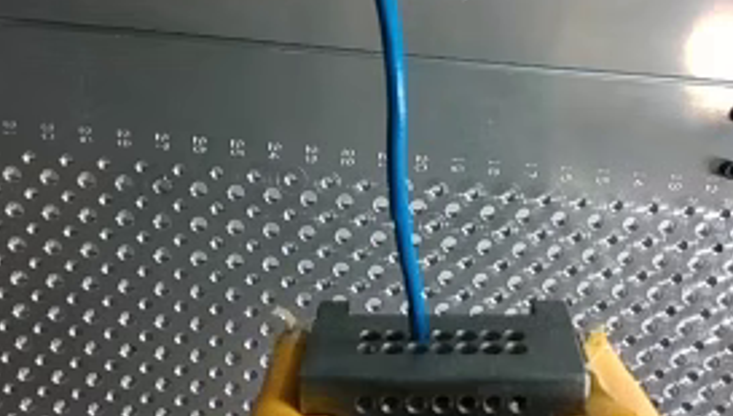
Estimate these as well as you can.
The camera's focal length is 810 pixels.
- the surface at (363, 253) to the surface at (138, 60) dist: 157 mm.
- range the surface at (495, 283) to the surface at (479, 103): 103 mm.
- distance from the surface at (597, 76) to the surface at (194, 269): 246 mm.
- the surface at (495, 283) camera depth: 455 mm.
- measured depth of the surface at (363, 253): 458 mm.
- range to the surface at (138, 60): 437 mm.
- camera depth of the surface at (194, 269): 465 mm.
